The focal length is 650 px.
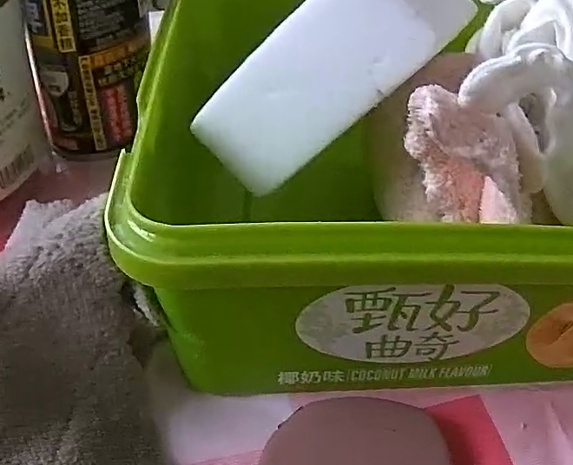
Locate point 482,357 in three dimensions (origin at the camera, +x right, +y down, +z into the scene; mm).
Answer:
(55, 34, 173)

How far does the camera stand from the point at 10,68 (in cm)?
21.7

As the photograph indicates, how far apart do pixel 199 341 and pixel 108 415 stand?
0.032 meters

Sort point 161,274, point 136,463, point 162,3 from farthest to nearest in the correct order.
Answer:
point 162,3 > point 136,463 > point 161,274

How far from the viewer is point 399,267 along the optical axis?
0.135 m

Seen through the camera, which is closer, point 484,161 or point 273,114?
point 484,161

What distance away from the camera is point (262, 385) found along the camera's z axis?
0.585 ft

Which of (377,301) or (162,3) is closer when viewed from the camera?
(377,301)

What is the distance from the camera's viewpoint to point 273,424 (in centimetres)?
17.5

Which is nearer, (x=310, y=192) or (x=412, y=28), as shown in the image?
(x=412, y=28)

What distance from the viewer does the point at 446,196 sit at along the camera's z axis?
15.7cm

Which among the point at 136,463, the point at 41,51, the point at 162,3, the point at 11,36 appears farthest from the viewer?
the point at 162,3

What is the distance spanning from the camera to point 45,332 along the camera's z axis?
156 millimetres

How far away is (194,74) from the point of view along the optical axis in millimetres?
241

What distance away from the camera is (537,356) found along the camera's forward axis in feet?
0.570

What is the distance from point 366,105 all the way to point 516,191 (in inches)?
1.64

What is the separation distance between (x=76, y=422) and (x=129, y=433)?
0.049 feet

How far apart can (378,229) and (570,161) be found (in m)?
0.068

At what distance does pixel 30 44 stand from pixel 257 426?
17.6 cm

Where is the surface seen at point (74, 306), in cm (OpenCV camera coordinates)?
(-5.3, 1.7, 15.7)

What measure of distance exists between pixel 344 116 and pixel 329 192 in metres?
0.086

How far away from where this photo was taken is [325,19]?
0.152 metres

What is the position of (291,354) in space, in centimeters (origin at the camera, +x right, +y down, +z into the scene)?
(0.1, 3.2, 16.7)
